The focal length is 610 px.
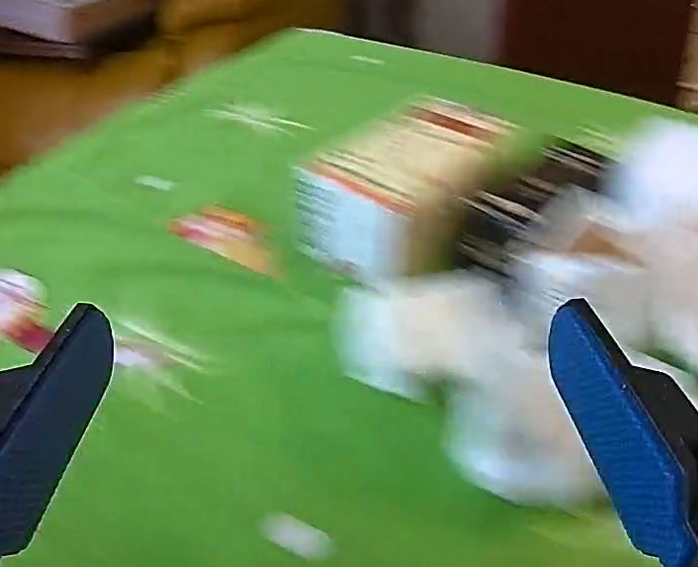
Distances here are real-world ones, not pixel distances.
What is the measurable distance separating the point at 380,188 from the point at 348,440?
0.10 meters

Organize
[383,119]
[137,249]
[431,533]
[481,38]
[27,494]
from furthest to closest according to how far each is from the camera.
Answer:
1. [481,38]
2. [383,119]
3. [137,249]
4. [431,533]
5. [27,494]

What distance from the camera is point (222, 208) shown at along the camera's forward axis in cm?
33.1

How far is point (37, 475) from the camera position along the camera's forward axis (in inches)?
3.19

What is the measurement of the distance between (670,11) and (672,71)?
0.08 metres

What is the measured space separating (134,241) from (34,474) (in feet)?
0.80

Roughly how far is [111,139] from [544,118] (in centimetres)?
30.6

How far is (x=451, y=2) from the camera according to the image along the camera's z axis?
151.5 centimetres

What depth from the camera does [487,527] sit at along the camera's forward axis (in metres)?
0.19

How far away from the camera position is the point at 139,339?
10.14 inches

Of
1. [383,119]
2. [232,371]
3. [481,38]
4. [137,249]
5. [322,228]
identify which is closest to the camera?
[232,371]

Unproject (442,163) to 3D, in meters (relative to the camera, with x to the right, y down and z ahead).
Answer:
(0.042, -0.053, 0.268)

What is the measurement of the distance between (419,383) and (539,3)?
0.64m

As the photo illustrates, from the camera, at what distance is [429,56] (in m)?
0.49

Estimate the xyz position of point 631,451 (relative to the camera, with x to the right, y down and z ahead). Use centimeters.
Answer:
(4.2, 2.7, 8.3)

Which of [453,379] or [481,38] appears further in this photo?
[481,38]

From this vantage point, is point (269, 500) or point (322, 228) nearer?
point (269, 500)

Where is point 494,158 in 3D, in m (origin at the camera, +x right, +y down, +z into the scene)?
(0.072, -0.059, 0.288)

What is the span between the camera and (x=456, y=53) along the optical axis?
1598 mm

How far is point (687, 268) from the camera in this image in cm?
19.4

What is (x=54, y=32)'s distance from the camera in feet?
3.28

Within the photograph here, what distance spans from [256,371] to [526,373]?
0.367ft

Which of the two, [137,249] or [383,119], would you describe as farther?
[383,119]
